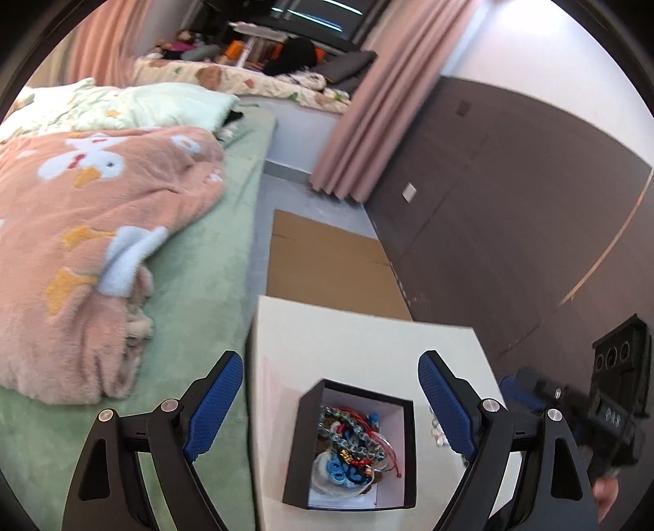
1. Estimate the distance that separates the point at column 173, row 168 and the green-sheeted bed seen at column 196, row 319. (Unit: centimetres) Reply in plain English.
Measured in 3D, the distance from the point at column 173, row 168 to the green-sheeted bed seen at column 196, row 319 is 30 centimetres.
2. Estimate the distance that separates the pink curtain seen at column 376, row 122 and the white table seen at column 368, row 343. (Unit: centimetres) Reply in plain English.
Measured in 3D, the distance from the pink curtain seen at column 376, row 122 to the white table seen at column 368, row 343 is 141 centimetres.
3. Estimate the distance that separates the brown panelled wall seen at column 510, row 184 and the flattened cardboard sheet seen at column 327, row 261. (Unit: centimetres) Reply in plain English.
Measured in 3D, the distance from the brown panelled wall seen at column 510, row 184 to the flattened cardboard sheet seen at column 327, row 261 is 89 centimetres.
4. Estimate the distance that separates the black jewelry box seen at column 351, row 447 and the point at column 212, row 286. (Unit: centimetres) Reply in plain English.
Measured in 3D, the distance from the black jewelry box seen at column 351, row 447 to the point at column 212, row 286 is 24 centimetres.
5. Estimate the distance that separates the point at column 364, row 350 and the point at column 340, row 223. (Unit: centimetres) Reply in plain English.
Measured in 3D, the distance from the point at column 364, row 350 to the point at column 340, row 223 is 126 centimetres.
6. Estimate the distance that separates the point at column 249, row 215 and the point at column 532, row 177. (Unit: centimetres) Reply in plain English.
Measured in 3D, the distance from the point at column 249, row 215 to the point at column 532, row 177 is 96 centimetres.
